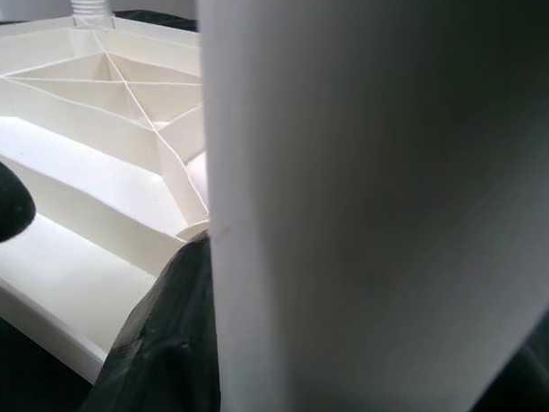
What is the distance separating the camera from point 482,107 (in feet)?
0.162

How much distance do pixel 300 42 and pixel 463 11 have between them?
2.2cm

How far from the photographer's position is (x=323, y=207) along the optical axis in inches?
2.39

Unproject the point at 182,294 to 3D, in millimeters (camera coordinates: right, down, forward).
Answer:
(-17, 16, 66)

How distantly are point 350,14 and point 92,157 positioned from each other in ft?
0.694

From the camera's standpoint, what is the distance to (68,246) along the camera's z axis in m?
0.154

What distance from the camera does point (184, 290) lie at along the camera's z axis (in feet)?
0.217

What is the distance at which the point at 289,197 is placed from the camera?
63 mm

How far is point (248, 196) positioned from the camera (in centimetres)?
6.7

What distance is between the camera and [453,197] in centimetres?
5.5

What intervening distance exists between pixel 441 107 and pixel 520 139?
0.040 ft

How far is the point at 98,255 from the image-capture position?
0.152 metres

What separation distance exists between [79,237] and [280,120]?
0.137 m

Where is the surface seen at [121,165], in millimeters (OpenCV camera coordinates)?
(-93, -25, 219)

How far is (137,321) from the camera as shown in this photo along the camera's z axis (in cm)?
6.4

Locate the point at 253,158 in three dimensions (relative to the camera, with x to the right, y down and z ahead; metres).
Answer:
(-0.004, -0.008, 0.064)
